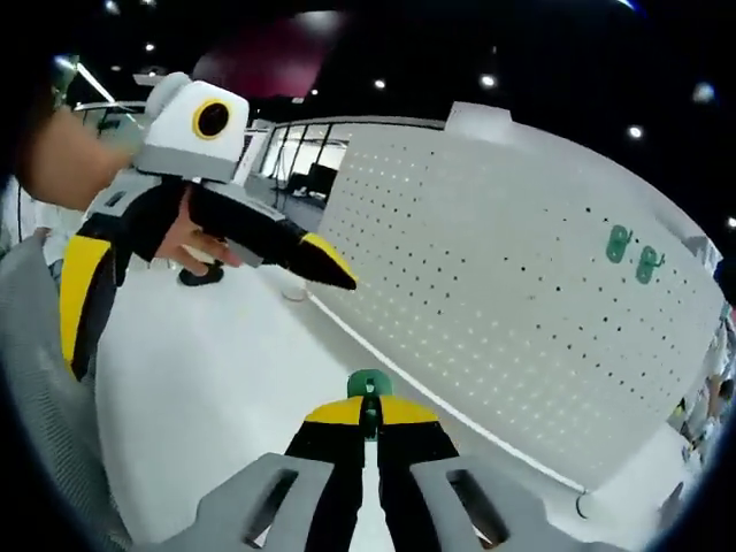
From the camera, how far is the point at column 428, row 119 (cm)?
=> 311
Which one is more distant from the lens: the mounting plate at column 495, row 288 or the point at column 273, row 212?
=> mounting plate at column 495, row 288
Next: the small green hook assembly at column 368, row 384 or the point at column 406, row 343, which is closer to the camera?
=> small green hook assembly at column 368, row 384
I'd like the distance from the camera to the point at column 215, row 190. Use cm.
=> 13
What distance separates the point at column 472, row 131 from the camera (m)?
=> 2.15
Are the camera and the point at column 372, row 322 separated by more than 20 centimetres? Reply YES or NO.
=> YES
